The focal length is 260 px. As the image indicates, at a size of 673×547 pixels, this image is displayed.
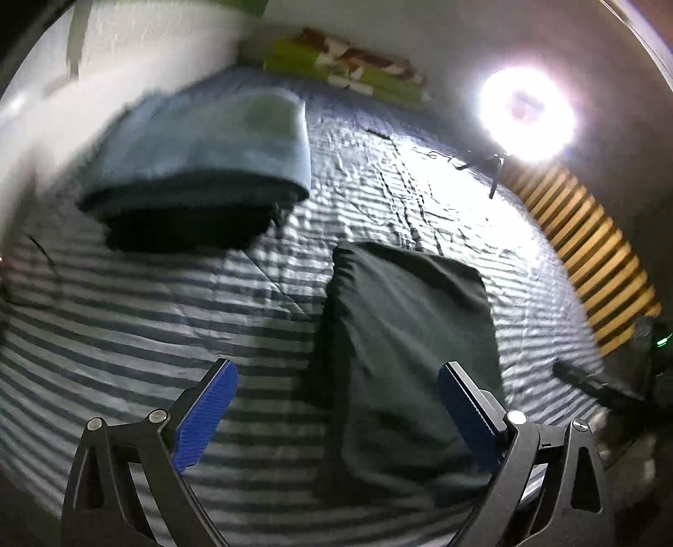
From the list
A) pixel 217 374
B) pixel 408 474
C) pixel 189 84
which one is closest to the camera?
pixel 217 374

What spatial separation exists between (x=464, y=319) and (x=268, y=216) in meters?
0.276

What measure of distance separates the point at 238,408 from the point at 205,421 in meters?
0.154

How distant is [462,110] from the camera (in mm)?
1161

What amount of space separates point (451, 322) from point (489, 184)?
30.76 inches

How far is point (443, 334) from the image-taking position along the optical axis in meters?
0.277

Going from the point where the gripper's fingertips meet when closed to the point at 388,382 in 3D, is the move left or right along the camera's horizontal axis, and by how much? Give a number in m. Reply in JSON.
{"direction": "right", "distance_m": 0.043}

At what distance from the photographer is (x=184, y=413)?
6.4 cm

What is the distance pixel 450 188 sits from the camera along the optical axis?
0.618 m

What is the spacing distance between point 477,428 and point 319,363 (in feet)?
0.660

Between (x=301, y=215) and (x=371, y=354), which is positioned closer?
(x=371, y=354)

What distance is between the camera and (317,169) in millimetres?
464

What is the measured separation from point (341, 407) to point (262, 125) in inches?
12.45

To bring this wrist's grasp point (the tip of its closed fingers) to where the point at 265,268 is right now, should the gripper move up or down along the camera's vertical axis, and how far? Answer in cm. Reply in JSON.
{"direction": "up", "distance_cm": 5.3}

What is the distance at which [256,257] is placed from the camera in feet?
1.005

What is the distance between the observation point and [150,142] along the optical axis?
7.69 inches

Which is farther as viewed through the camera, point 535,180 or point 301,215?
point 535,180

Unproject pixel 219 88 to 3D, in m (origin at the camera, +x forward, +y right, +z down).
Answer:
(0.671, -0.441, -0.714)

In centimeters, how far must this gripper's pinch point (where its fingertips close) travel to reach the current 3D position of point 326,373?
13.5

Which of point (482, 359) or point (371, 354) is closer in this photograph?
point (371, 354)

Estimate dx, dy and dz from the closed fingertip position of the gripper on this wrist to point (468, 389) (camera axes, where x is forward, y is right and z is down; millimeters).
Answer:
(-50, 48, 4)

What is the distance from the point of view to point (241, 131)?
24.9cm

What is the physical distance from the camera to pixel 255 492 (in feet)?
0.540

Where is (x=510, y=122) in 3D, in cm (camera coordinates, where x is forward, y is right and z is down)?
(56.7, 54.5, -51.4)

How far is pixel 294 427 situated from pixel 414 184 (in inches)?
21.28

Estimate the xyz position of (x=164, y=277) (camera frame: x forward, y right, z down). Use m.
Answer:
(0.251, -0.203, -0.008)

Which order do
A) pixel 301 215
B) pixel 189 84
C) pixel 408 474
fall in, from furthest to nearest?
pixel 189 84, pixel 301 215, pixel 408 474
